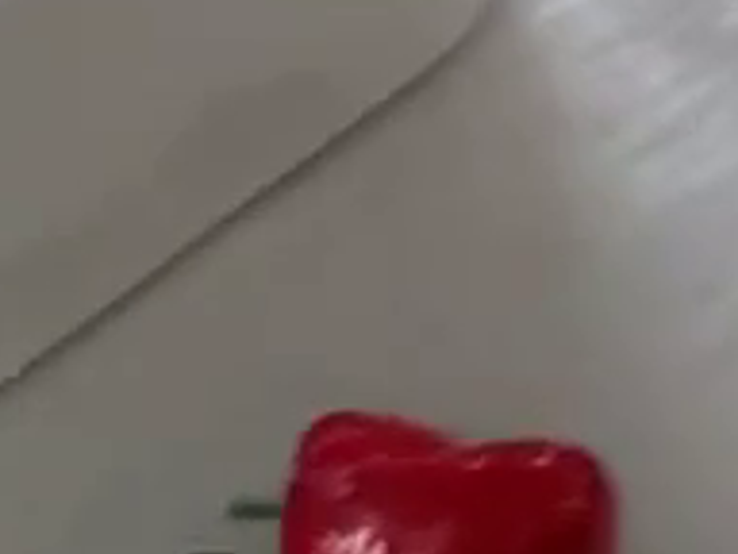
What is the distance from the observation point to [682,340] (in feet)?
0.50

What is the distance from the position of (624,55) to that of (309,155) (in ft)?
0.15

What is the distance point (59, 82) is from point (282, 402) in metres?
0.05

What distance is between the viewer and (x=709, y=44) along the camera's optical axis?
17.4 cm

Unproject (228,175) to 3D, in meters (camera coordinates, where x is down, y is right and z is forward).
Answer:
(-0.013, -0.019, 0.168)

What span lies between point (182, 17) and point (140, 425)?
0.06 meters

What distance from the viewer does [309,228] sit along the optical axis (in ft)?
0.58

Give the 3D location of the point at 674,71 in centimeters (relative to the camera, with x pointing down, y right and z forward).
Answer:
(-2.8, 4.2, 17.3)

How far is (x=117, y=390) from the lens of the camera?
17.1 centimetres

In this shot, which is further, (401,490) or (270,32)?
(270,32)

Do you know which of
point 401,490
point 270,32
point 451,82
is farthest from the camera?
point 451,82

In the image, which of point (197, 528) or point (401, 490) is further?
point (197, 528)

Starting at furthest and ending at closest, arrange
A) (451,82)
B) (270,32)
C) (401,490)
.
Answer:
1. (451,82)
2. (270,32)
3. (401,490)

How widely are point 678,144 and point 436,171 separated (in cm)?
3.3

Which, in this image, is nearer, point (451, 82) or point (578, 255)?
point (578, 255)

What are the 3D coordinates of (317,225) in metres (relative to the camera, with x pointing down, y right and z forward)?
(-0.007, -0.007, 0.176)

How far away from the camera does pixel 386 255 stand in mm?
171

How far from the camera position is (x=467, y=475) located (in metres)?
0.12

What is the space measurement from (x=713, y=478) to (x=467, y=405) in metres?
0.03

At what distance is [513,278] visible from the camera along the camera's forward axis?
163mm

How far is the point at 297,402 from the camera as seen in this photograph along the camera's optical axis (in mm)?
163

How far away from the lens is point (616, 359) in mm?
154

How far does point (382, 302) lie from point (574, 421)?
0.03 metres
